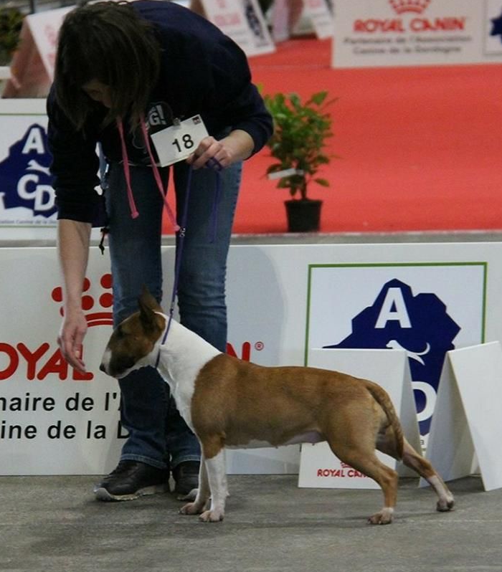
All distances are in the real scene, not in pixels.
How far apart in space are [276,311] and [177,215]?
92 cm

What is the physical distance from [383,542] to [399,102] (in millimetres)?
21099

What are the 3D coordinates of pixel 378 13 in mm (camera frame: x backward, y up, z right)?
(-31727, 3190, 1492)

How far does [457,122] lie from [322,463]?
17578mm

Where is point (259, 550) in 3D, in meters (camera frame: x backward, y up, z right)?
(-7.59, -0.74, 0.02)

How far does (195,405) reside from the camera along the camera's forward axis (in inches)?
321

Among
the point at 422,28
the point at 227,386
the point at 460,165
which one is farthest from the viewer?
the point at 422,28

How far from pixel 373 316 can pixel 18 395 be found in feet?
4.22

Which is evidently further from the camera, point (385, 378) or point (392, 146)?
point (392, 146)

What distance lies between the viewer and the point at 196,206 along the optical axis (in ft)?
27.7

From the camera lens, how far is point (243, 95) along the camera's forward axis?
844 centimetres

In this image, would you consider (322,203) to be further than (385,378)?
Yes

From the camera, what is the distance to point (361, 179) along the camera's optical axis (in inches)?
889

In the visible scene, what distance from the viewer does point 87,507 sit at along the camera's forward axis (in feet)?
28.3

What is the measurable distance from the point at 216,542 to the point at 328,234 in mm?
11190

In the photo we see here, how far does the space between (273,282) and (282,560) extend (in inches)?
86.8

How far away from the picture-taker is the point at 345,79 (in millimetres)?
32113

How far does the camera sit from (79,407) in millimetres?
9489

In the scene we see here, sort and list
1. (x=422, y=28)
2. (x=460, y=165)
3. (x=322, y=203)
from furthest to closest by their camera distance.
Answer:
(x=422, y=28) → (x=460, y=165) → (x=322, y=203)

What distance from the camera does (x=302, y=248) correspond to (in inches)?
375

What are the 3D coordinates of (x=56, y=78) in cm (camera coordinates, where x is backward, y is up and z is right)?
(-778, 60, -56)

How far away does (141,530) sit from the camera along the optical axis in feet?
26.5

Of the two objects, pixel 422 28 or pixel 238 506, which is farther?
pixel 422 28
